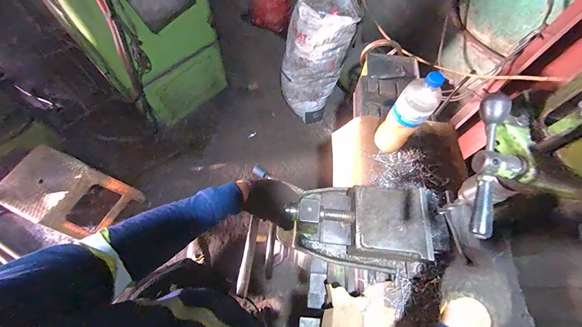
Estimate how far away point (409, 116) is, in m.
0.594
